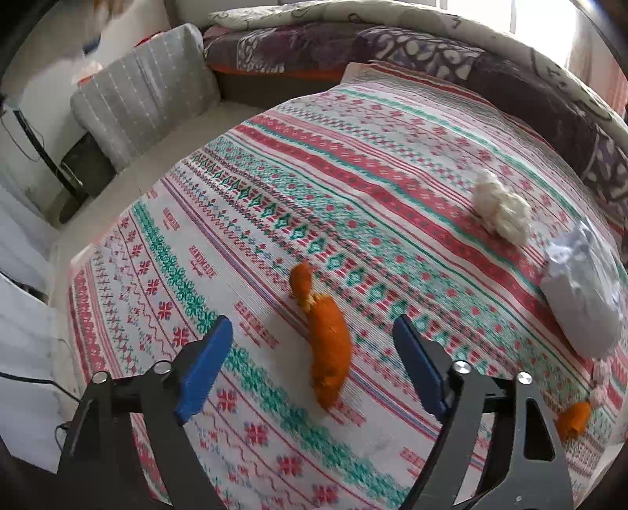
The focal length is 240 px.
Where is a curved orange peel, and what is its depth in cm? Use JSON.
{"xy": [327, 345], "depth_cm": 12.4}
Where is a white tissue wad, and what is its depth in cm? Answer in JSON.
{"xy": [500, 212], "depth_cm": 14.3}
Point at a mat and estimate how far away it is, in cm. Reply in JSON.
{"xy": [274, 157], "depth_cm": 23.6}
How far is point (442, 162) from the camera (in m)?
0.204
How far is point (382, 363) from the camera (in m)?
0.132
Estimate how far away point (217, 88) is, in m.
0.931
